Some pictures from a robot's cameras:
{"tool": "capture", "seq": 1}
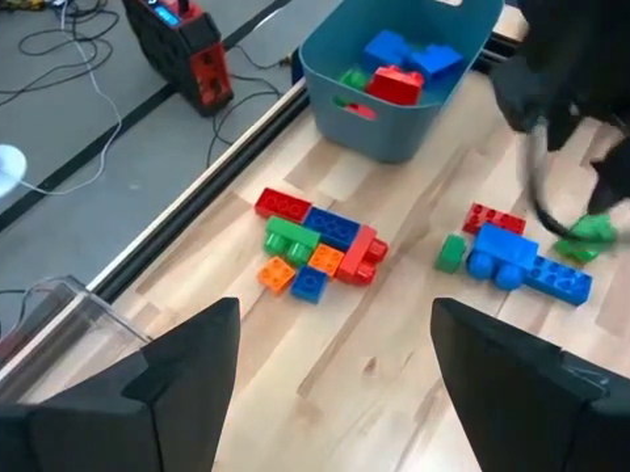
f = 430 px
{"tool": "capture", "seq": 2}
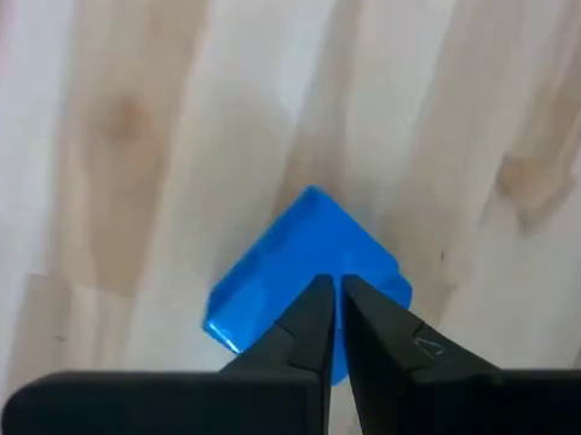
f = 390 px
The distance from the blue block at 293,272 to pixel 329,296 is 0.05 m.
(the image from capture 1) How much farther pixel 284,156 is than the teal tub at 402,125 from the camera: 0.09 m.
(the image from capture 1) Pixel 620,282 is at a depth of 0.49 m.
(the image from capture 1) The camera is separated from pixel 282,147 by 0.59 m.
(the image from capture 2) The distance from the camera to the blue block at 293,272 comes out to 0.14 m.
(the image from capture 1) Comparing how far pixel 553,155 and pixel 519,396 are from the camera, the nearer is pixel 519,396.
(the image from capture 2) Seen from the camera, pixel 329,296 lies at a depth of 0.09 m.
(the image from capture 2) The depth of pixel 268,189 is 0.16 m.
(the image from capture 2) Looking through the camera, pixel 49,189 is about 0.15 m away.
